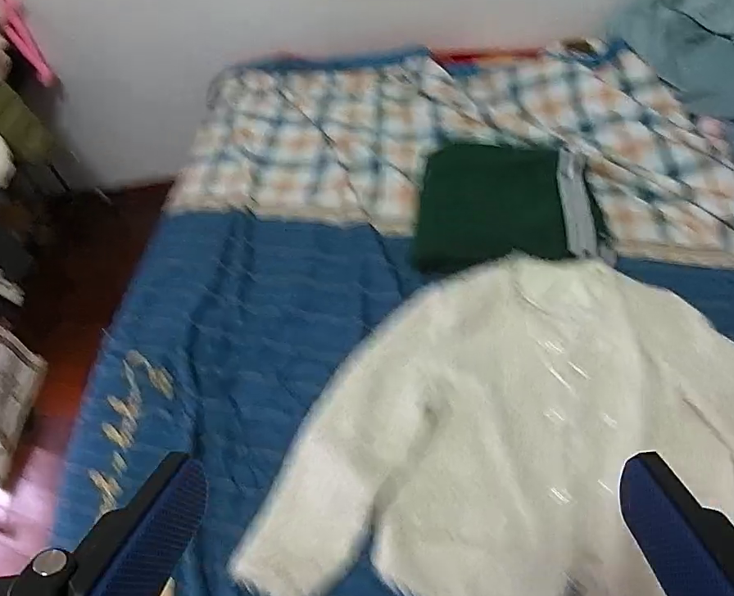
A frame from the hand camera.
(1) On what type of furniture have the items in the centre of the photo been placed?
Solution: The items have been placed on a bed.
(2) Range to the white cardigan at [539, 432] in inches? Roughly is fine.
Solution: 25
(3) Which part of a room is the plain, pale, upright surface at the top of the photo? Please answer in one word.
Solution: Wall
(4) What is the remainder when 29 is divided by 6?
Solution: The remainder is 5.
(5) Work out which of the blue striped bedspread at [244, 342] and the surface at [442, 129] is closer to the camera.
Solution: blue striped bedspread at [244, 342]
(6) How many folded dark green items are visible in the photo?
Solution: There is one folded dark green item.
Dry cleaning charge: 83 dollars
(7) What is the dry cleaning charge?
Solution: The dry cleaning charge is 83 dollars.
